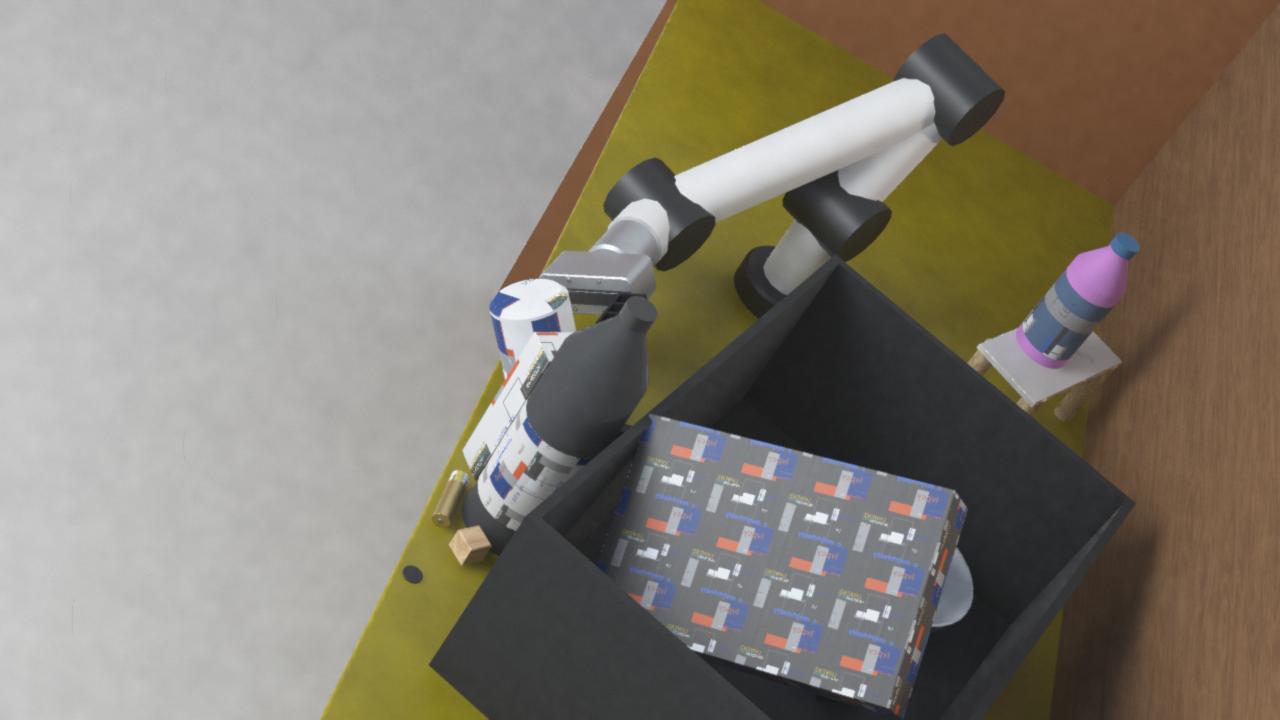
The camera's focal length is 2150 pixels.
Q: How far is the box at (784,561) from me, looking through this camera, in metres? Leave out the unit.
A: 1.86
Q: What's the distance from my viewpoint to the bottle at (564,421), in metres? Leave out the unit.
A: 1.94
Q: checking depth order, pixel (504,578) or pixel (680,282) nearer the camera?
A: pixel (504,578)
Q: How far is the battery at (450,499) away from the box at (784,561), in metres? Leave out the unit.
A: 0.36
